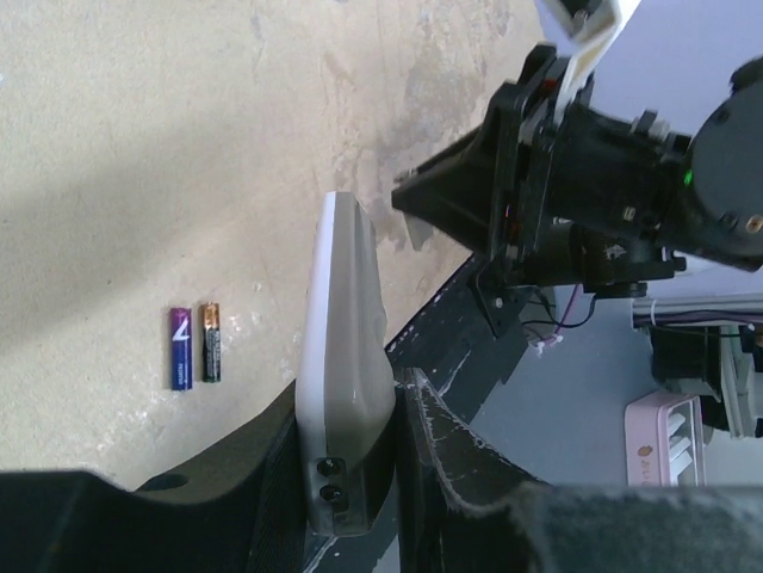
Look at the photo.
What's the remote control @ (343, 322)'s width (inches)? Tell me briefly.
The estimated width of the remote control @ (343, 322) is 0.8 inches.

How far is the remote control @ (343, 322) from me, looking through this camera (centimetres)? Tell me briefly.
The distance from the camera to the remote control @ (343, 322) is 12.5 centimetres.

